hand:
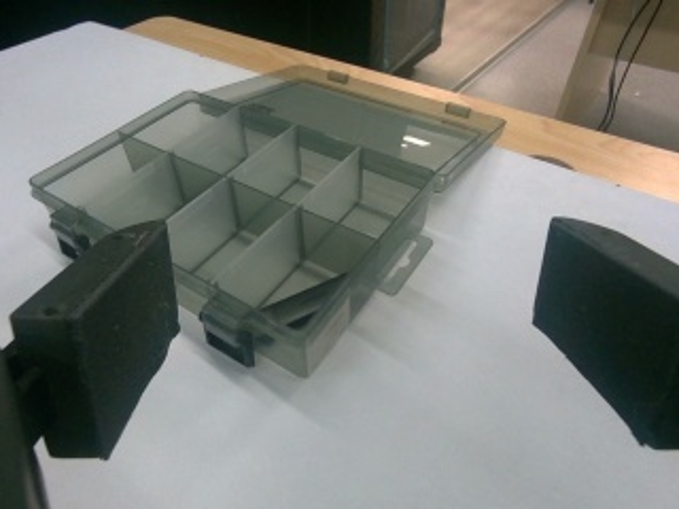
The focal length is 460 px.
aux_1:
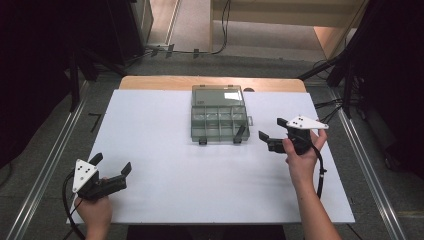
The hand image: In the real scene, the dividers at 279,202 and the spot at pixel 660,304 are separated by 19.2 centimeters, point to point.
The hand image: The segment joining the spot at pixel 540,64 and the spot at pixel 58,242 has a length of 218.7 centimeters.
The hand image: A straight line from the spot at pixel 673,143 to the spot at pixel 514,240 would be 163.8 centimeters long.
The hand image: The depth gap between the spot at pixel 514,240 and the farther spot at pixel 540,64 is 174.1 centimeters.
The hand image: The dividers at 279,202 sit 24.4 centimeters from the camera.
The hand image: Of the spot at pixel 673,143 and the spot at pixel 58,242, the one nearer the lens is the spot at pixel 58,242.
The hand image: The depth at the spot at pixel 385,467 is 18.7 centimeters.
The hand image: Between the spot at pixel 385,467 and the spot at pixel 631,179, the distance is 29.5 centimeters.
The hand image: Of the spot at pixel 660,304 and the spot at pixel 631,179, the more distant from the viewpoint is the spot at pixel 631,179.
